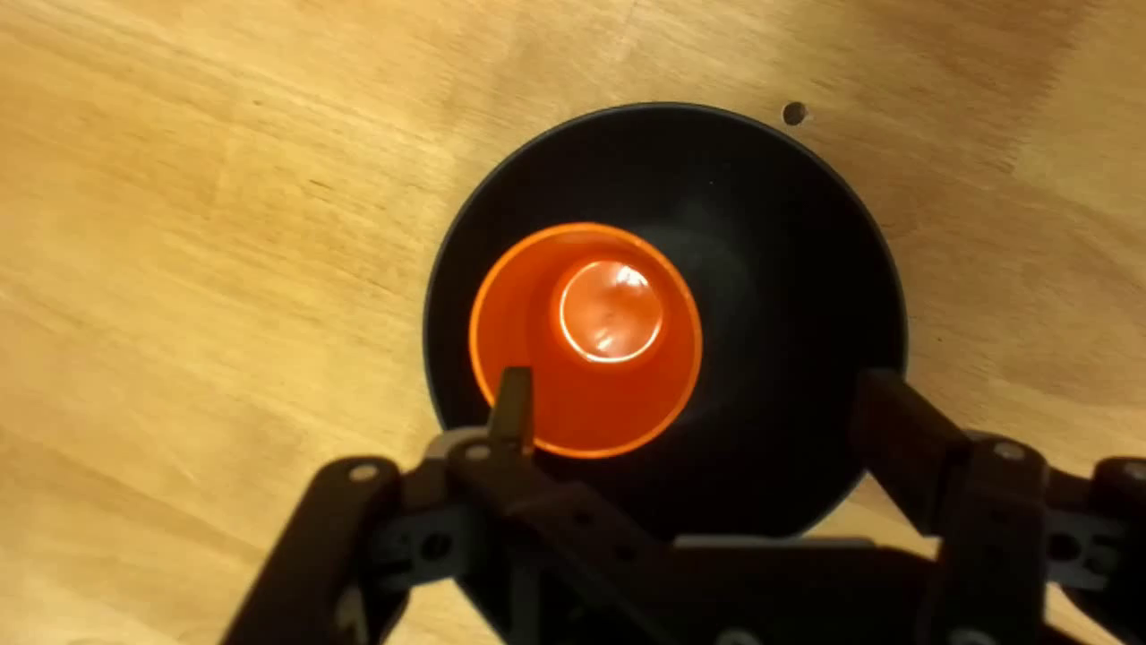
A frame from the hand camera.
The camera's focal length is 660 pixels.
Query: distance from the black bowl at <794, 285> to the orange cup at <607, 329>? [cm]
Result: roughly 8.2 centimetres
